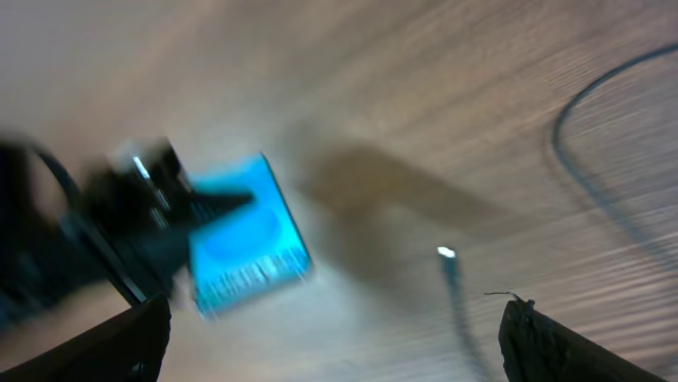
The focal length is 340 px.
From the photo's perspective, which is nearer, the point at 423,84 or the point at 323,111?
the point at 423,84

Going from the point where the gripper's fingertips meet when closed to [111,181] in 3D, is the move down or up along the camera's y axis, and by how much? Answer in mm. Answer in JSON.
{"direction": "up", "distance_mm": 40}

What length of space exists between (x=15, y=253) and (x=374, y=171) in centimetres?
29.4

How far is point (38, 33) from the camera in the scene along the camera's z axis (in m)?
0.524

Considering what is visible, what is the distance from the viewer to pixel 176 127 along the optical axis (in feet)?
1.656

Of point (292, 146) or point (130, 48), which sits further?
point (130, 48)

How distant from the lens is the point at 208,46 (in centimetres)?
48.5

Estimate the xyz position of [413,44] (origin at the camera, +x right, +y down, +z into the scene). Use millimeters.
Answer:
(81, -152, 356)

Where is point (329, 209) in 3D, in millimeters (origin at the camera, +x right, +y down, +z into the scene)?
(-6, 22, 388)

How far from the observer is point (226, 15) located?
18.61 inches

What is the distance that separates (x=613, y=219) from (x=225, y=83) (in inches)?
17.89

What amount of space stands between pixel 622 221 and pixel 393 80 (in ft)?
0.781

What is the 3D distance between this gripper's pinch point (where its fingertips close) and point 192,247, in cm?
16.5

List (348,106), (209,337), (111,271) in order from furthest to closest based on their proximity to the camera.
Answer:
(209,337), (348,106), (111,271)

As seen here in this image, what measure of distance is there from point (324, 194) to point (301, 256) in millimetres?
195

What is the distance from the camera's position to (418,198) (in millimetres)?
346

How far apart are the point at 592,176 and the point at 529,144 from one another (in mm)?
55

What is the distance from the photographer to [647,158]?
0.882ft

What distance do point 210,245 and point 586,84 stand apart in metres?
0.327

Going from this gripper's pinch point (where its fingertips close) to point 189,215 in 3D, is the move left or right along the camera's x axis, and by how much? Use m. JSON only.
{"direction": "left", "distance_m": 0.097}

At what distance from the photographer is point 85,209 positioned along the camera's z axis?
0.674 ft

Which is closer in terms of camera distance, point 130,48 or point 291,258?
point 291,258

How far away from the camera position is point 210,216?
233 millimetres

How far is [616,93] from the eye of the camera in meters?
0.279

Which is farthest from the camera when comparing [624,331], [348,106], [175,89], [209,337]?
[175,89]

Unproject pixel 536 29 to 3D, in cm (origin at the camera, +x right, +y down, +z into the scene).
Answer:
(18.1, -14.5, 30.7)

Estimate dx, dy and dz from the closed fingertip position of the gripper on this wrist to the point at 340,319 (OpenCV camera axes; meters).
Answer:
(0.006, 0.107, 0.281)
